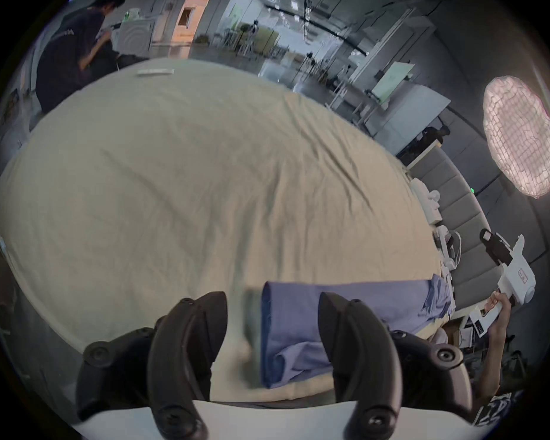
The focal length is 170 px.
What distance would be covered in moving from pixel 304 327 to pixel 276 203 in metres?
0.185

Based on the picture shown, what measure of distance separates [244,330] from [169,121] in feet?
1.287

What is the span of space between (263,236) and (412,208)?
2.545 ft

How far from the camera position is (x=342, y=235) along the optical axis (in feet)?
0.981

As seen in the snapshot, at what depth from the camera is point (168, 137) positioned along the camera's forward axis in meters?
0.246

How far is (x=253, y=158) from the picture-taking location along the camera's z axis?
302mm

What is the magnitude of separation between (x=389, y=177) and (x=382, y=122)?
3544mm

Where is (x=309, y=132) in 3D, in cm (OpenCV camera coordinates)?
(10.7, -27.6, 47.6)

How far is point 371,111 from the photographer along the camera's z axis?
279.6cm

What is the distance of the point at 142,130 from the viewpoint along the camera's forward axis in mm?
228

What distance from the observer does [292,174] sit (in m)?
0.325

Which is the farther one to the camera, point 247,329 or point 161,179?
point 161,179

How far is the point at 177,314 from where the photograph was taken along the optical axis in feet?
0.221

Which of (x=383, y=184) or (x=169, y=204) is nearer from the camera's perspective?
(x=169, y=204)

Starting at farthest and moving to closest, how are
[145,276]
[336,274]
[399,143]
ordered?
[399,143]
[336,274]
[145,276]

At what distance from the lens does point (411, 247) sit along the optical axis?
0.431 metres

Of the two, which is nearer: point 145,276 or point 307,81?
point 145,276

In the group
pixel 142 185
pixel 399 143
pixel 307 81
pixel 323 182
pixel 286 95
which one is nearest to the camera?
pixel 142 185

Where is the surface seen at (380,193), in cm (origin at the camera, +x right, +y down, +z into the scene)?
(35.7, -9.1, 49.4)

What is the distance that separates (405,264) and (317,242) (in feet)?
1.042

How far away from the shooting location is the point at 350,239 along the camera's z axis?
0.305m

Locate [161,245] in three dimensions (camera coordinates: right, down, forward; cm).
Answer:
(-13.2, 2.9, 16.4)

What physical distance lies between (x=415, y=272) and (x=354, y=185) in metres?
0.332
